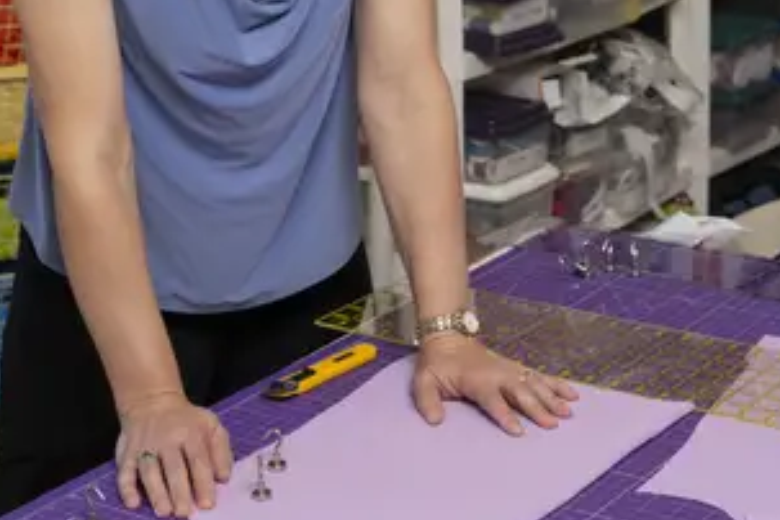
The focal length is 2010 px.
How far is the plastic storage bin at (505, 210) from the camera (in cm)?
303.9
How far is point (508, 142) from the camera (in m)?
3.039
